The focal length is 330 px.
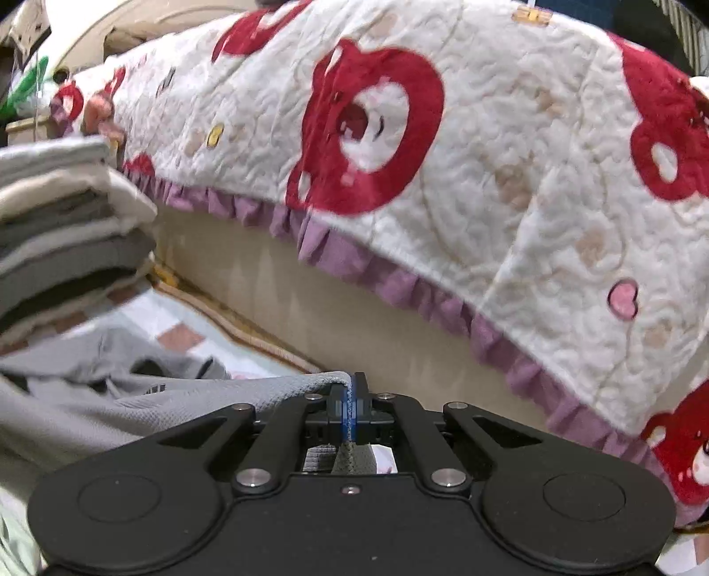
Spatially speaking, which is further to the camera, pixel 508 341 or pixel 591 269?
pixel 508 341

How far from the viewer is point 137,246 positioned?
1.637ft

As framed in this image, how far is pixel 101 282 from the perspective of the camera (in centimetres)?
47.0

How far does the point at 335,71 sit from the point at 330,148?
0.110 metres

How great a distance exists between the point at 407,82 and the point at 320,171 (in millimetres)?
151

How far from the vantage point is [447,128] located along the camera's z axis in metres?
0.302

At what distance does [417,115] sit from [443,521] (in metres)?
0.364

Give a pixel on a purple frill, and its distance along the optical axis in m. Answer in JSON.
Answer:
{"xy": [454, 314], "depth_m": 0.360}

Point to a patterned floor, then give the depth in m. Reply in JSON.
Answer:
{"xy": [177, 337], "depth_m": 0.460}

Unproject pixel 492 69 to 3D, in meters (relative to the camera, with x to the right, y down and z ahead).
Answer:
(0.149, -0.248, 0.258)

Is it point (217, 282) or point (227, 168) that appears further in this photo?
point (217, 282)

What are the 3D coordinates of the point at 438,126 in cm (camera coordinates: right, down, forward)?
(9.3, -19.0, 30.5)

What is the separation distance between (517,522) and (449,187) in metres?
0.329

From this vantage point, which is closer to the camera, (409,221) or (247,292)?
(409,221)

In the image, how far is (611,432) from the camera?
0.887ft

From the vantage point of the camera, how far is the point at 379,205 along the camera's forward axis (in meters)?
0.348

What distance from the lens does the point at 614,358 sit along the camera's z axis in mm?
260

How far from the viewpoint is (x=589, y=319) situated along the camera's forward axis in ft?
0.888

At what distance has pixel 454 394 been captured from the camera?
41.6 cm
